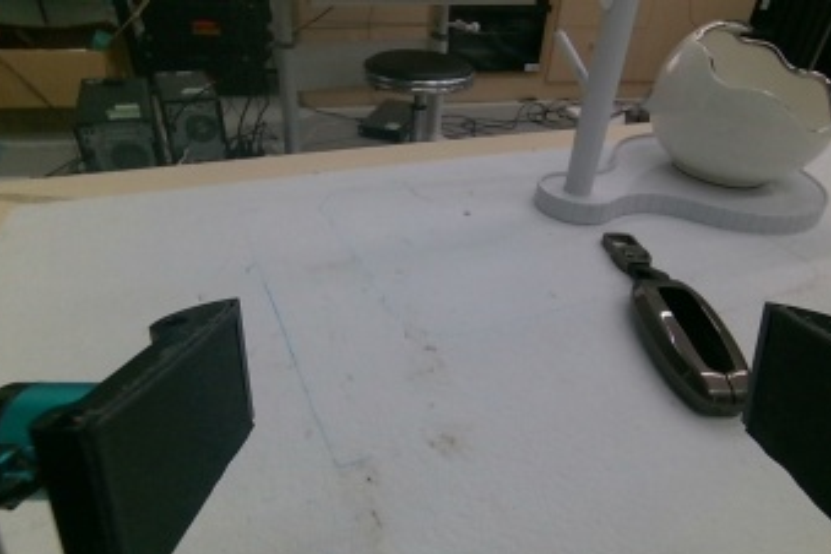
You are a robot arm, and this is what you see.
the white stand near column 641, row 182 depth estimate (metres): 0.41
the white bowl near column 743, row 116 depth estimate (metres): 0.36
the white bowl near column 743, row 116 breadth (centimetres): 12
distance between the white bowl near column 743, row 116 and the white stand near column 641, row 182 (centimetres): 8
